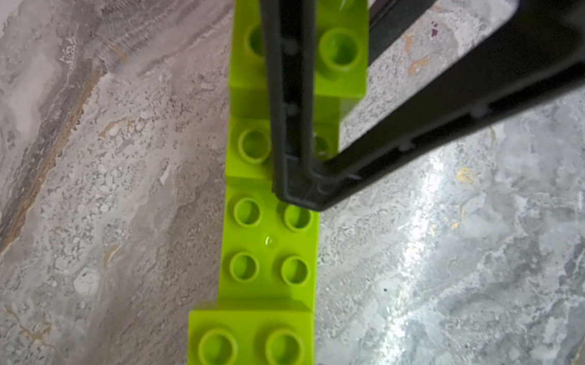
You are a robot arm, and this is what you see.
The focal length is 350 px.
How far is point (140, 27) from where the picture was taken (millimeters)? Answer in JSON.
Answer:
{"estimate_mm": 154}
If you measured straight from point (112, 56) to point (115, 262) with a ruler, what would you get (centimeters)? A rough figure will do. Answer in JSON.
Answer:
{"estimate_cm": 9}
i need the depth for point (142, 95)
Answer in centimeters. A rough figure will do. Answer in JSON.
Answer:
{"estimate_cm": 15}
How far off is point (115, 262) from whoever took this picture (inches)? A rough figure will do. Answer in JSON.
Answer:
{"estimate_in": 5}
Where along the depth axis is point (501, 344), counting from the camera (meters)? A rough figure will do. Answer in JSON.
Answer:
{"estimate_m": 0.16}
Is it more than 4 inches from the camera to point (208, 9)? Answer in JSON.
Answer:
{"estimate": true}
